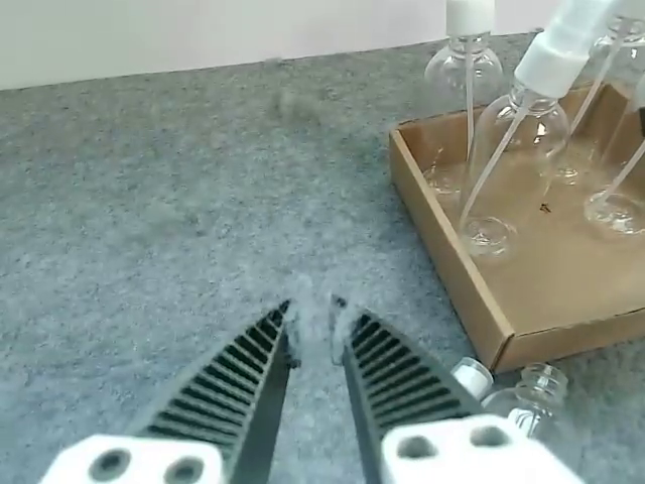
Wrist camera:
1. Which is the more distant of point (213,113) and point (399,317)?
Point (213,113)
2. Which is the more distant of point (538,430) and point (600,251)?
Point (600,251)
3. Which is the more distant of point (613,211) and point (532,377)?
Point (613,211)
